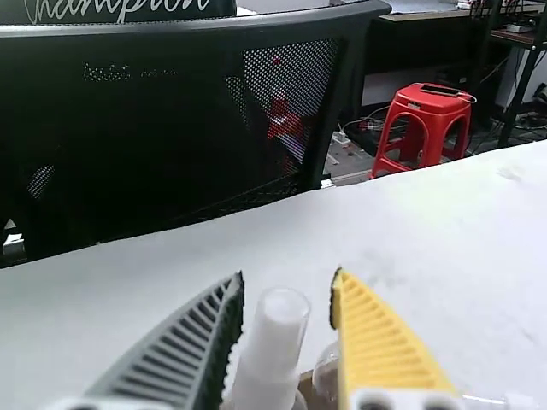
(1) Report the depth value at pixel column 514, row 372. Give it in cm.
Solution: 27.5 centimeters
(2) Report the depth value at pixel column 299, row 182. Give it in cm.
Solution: 63.0 centimeters
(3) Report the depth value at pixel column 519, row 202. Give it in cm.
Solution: 43.1 centimeters
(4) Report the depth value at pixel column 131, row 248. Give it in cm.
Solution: 35.2 centimeters
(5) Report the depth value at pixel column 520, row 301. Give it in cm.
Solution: 32.5 centimeters
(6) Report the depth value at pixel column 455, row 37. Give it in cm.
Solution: 190.2 centimeters
